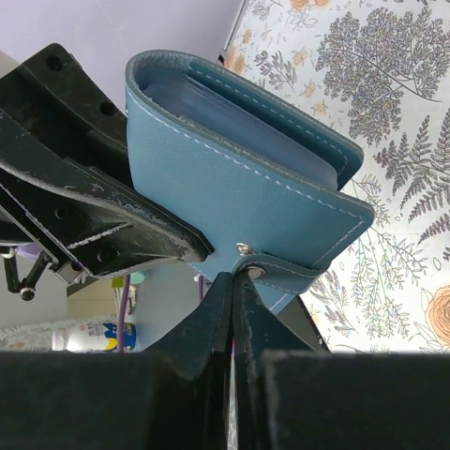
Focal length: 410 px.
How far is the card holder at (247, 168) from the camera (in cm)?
12.7
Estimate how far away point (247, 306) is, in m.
0.105
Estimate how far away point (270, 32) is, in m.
0.482
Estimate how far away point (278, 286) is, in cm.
15.1
